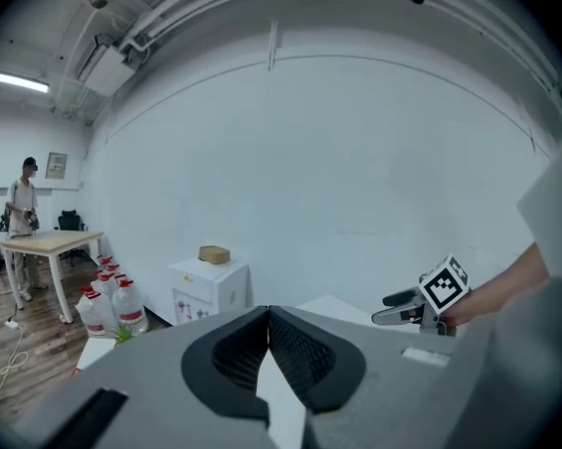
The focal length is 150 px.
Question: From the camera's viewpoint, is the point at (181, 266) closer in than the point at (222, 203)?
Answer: yep

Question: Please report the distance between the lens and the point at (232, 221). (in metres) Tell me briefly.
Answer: About 0.824 m from the camera.

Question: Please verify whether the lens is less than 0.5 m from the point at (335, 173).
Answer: nope

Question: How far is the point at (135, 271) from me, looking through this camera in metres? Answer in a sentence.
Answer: I'd estimate 1.112 m.

